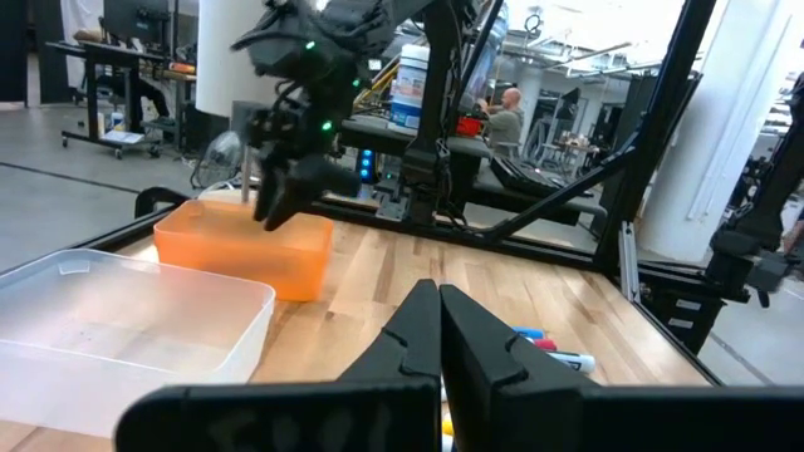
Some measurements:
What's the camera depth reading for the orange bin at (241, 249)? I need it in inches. 16.5 inches.
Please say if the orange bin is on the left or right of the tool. Left.
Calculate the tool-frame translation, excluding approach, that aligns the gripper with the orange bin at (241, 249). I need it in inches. Left: 7.1 inches, down: 4.2 inches.
